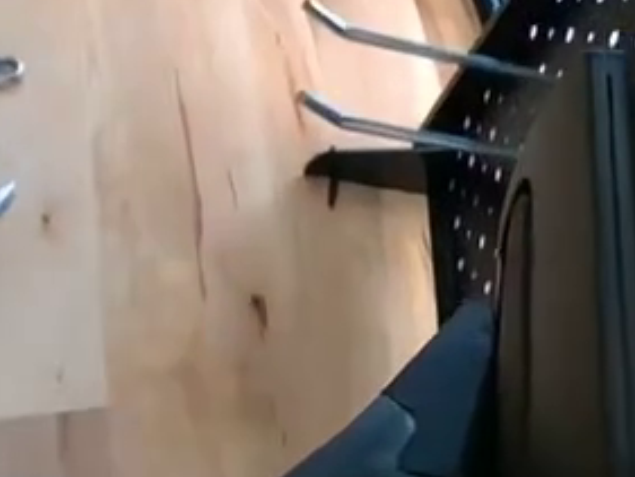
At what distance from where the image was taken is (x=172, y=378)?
35.3 cm

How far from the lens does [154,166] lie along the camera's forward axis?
1.311 ft

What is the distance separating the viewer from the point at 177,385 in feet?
1.154

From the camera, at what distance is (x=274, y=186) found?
16.42 inches

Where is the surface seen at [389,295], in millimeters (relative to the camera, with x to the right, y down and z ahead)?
(41, 31, 408)

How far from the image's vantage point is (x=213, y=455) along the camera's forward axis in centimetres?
34.2

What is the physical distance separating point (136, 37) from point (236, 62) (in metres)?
0.055

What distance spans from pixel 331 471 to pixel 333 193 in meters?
0.364

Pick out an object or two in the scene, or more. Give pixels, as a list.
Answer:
- slim black bar (615, 249)

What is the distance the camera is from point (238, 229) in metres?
0.398

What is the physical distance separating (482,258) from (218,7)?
0.234m

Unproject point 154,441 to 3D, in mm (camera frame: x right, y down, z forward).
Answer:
(-66, 86, 338)

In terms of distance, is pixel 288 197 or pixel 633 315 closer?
pixel 633 315

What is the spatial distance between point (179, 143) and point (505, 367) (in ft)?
1.128

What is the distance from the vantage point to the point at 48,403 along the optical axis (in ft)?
1.093

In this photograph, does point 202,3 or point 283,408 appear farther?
point 202,3

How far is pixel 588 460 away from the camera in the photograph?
65 mm

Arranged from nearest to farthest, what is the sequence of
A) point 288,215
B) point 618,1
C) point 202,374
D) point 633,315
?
1. point 633,315
2. point 618,1
3. point 202,374
4. point 288,215
